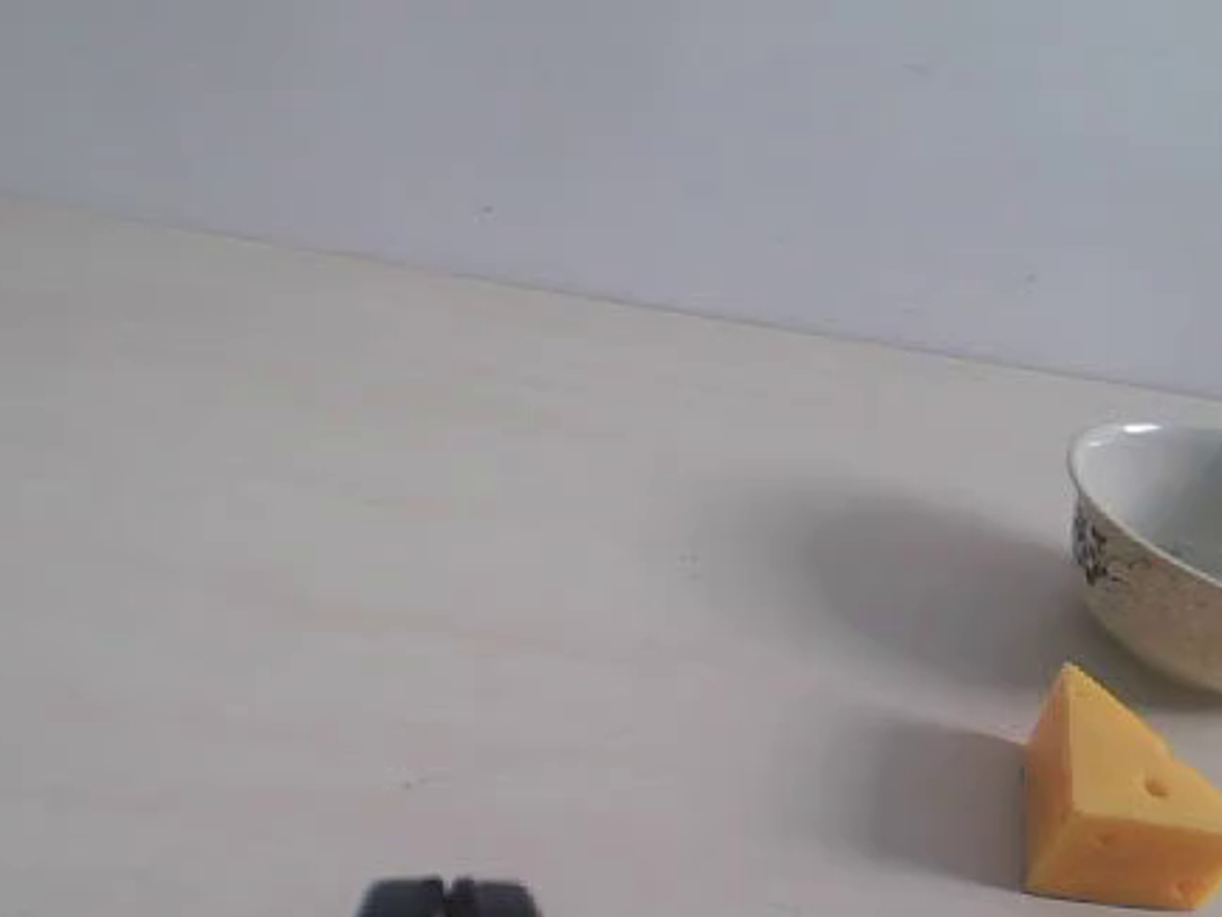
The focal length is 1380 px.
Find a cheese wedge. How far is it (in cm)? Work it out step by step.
Location: (1130, 799)
Opposite edges: (1039, 894), (1167, 748)
Span in the image = √((1167 - 1039)² + (894 - 748)²) = 194 px
True span ≈ 5.0 cm
Depth = focal length × true span / span in the image = 1380 × 5.0 / 194 = 35.6 cm
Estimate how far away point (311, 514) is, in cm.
48.7
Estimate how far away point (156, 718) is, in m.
0.391
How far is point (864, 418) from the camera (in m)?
0.599
